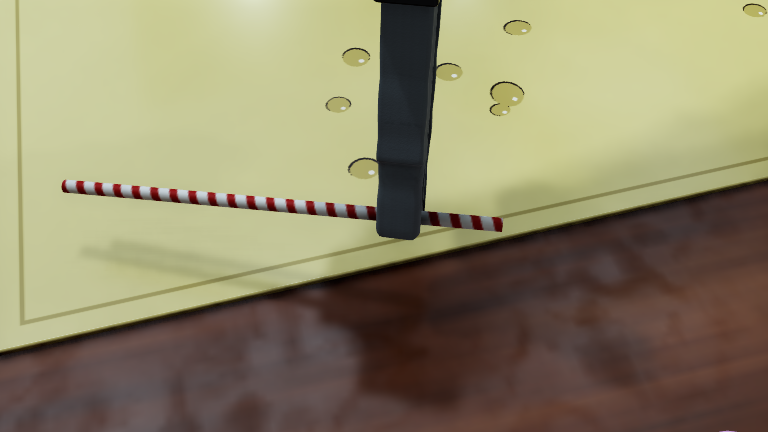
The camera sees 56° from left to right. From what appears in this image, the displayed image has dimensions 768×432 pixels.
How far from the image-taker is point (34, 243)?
0.35 m

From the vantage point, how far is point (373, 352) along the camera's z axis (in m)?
0.33

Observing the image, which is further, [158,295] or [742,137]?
[742,137]

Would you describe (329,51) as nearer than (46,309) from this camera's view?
No

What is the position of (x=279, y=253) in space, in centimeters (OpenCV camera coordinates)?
(-5.1, 1.8, 35.7)

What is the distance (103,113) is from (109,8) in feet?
0.29

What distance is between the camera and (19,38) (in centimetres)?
43.4

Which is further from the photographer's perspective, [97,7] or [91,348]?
[97,7]

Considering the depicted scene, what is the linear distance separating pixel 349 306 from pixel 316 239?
3.9cm

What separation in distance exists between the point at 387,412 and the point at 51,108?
0.824 feet

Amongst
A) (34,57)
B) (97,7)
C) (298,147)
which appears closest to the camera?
(298,147)

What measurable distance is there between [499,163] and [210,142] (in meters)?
0.16

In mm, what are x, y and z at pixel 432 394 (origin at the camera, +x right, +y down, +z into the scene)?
(22, 80, 324)

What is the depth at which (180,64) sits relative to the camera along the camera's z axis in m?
0.43

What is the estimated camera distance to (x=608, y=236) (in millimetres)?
378

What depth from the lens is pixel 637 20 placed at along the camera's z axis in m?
0.47

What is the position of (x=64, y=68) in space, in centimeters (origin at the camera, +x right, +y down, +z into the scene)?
(-18.5, -8.5, 42.2)

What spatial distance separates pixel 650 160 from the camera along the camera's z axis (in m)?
0.40

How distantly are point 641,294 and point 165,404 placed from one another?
0.23 metres

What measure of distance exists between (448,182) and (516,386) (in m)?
0.12

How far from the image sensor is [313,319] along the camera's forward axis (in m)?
0.34

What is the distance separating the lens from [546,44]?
1.487 feet

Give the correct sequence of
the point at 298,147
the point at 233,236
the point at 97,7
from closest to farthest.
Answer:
1. the point at 233,236
2. the point at 298,147
3. the point at 97,7
